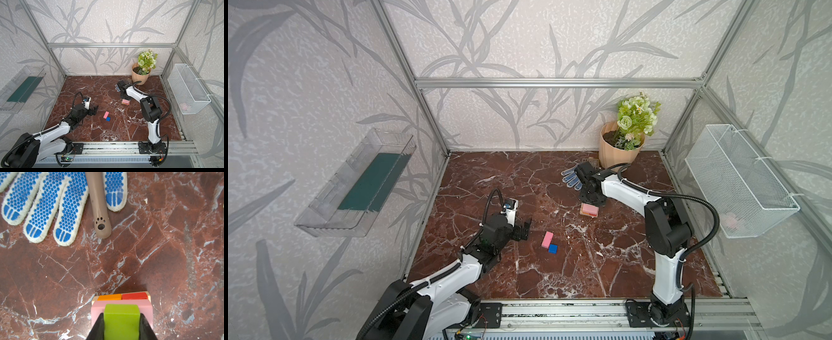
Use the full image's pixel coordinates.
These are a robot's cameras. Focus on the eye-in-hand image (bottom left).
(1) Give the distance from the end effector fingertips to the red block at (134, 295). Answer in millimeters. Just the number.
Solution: 33
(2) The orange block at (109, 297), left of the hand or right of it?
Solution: left
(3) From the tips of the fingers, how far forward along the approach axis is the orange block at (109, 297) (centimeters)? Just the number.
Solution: 2.7
